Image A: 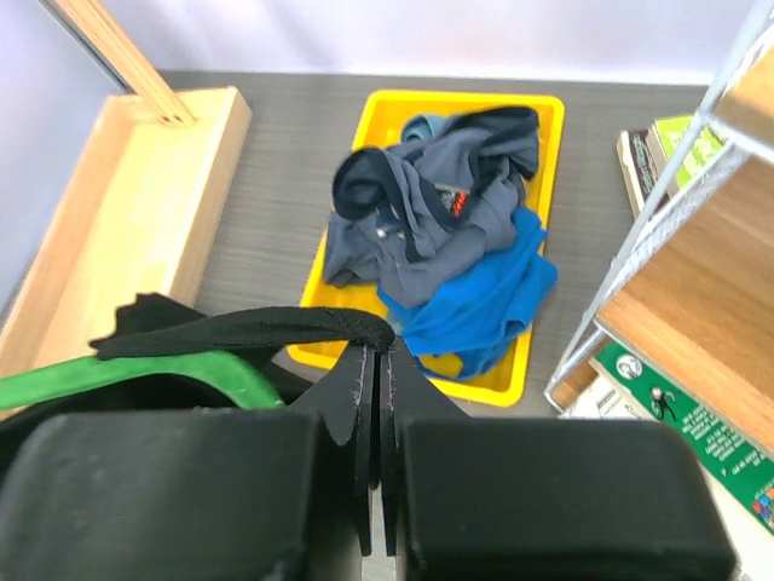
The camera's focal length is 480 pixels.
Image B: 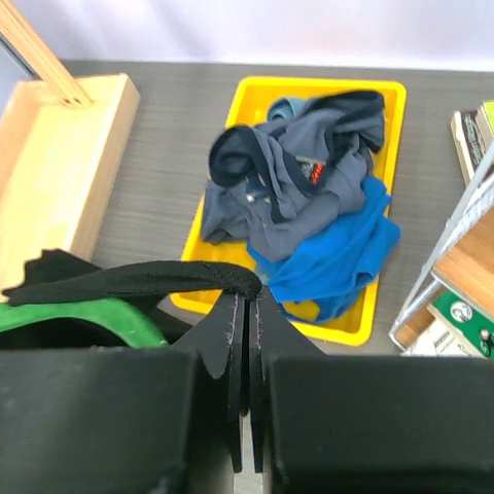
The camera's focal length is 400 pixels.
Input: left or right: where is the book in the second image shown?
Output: right
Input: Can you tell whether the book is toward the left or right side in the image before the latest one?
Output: right
